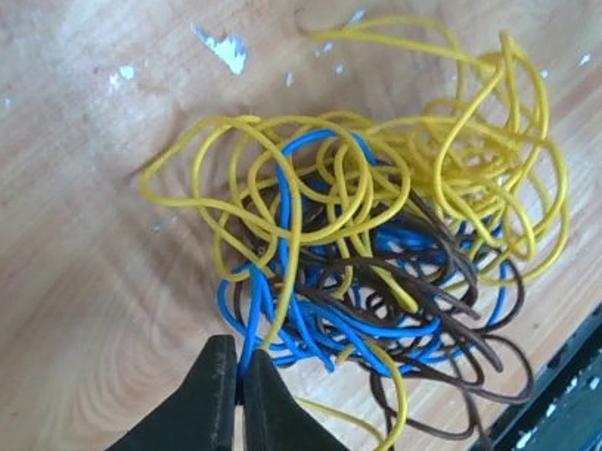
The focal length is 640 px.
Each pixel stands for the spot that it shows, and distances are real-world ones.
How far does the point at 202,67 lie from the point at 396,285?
0.074m

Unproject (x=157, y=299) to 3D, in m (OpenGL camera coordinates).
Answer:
(-0.040, -0.020, -0.171)

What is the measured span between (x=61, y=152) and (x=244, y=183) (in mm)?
53

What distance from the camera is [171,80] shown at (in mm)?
157

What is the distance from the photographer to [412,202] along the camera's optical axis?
17.5 cm

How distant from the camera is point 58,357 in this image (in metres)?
0.157

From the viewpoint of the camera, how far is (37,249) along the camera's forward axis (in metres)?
0.146

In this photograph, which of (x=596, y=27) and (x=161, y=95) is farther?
(x=596, y=27)

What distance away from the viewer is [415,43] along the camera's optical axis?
20.5 cm

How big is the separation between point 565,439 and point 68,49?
351 millimetres

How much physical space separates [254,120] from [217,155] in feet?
0.046

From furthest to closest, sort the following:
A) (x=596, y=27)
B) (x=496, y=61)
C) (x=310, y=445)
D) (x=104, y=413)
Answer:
1. (x=596, y=27)
2. (x=496, y=61)
3. (x=104, y=413)
4. (x=310, y=445)

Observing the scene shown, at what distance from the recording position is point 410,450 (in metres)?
0.274

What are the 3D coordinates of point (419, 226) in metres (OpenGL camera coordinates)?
(0.031, 0.000, -0.175)

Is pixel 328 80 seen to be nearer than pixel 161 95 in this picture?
No

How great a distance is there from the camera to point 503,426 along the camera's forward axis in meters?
0.336

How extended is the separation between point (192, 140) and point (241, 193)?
21mm

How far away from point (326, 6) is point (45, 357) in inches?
4.73

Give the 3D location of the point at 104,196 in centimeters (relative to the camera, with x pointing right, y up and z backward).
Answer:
(-4.8, 0.7, -15.3)

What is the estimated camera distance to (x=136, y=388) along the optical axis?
17.4cm

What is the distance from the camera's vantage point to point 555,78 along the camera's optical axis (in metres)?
0.258

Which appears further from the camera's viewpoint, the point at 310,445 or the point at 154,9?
the point at 154,9

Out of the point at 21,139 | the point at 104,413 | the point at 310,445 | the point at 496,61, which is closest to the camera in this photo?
the point at 310,445
